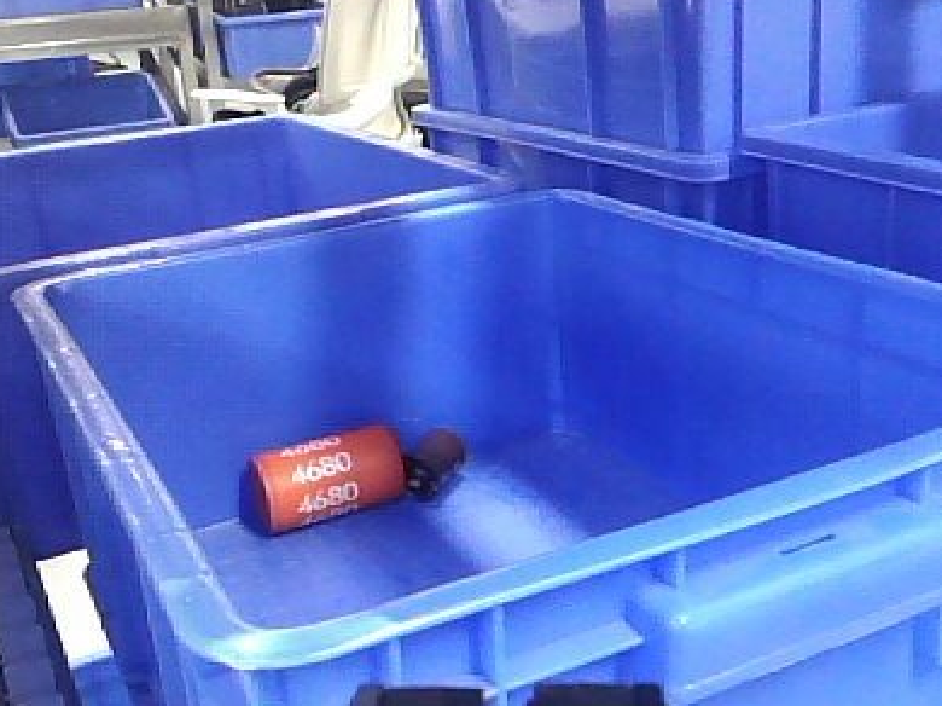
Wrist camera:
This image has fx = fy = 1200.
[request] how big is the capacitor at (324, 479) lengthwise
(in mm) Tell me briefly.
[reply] Along its longest axis, the capacitor at (324, 479) measures 128 mm.
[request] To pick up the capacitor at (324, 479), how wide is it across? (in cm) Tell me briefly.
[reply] The true width of the capacitor at (324, 479) is 4.6 cm.
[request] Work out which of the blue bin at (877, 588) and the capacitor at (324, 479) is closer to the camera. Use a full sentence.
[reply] Comparing how far the blue bin at (877, 588) and the capacitor at (324, 479) are from the camera, the nearer is the blue bin.
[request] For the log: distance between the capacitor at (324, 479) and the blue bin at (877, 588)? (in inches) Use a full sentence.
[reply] In the real scene, the capacitor at (324, 479) and the blue bin at (877, 588) are separated by 14.8 in, point to point.
